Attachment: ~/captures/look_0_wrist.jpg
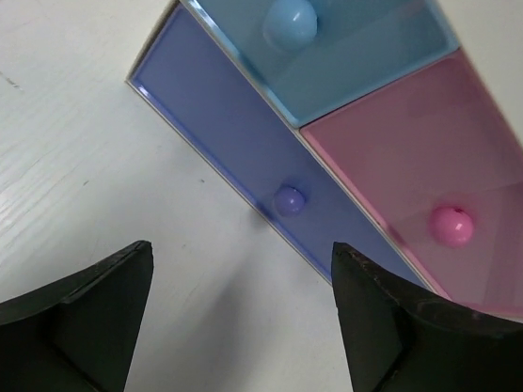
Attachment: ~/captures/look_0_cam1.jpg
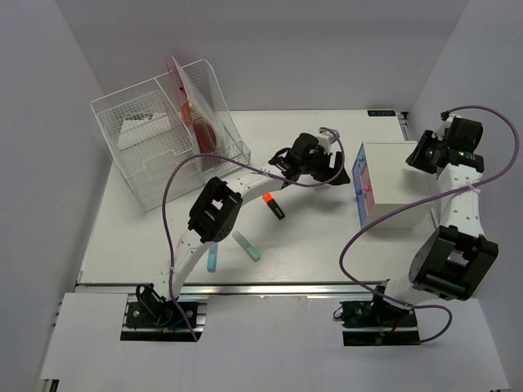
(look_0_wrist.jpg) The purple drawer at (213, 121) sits 205 mm from the camera.
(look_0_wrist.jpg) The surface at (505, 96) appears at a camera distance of 127 mm.
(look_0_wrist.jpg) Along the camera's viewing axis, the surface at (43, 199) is 180 mm out.
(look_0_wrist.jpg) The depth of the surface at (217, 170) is 239 mm.
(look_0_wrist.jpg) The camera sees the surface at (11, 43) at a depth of 185 mm.
